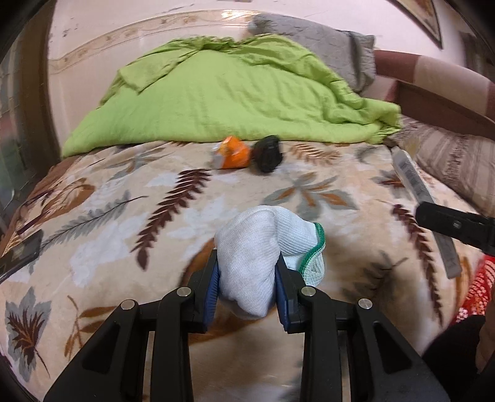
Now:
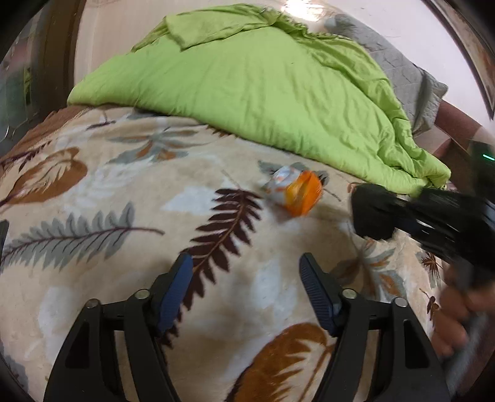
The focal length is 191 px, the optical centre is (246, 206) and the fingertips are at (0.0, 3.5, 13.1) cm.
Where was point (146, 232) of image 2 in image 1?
[138, 199]
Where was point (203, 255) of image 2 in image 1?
[172, 203]
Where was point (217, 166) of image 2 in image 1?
[178, 161]
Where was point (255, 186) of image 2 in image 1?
[207, 164]
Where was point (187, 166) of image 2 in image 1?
[158, 163]
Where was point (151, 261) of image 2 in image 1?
[142, 210]
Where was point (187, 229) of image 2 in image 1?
[162, 193]
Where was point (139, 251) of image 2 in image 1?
[134, 208]
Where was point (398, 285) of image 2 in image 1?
[343, 198]
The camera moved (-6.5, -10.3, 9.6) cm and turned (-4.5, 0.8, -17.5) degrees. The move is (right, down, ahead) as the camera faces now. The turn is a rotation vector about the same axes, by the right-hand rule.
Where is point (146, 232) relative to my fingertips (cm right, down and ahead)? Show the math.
Same point in image 1: (138, 199)
Lens distortion: too large to triangulate
Depth ~ 15.5 cm
Right of the camera ~ -9.1 cm
Down from the camera ~ 2.4 cm
Offset = (right, down, depth) - fingertips = (-9.1, 2.4, 15.5) - (0.0, 3.5, 13.1) = (-9.1, -1.1, 2.4) cm
Is that point where the fingertips would close? no
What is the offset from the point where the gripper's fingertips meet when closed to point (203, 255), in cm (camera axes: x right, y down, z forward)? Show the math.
Same point in image 1: (172, 203)
Lens distortion: small
With the camera's turn undone = (172, 203) rotated by (4.5, -0.8, 17.5) degrees = (175, 165)
Disparity in y = 165 - 255 = -90 px
Pixels from centre = 165 - 206 = -41 px
Depth = (focal length * move down - pixels from centre * move ahead) / disparity = (191 * (-10.3) - (-41) * 9.6) / (-90) = (-1967.3 - (-393.6)) / (-90) = -1573.7 / (-90) = 17.5 cm
Right of the camera ~ -4.1 cm
Down from the camera ~ 4.8 cm
Offset = (right, down, depth) - fingertips = (-4.1, 4.8, 17.5) - (0.0, 3.5, 13.1) = (-4.1, 1.3, 4.4) cm
Is that point where the fingertips would close? no
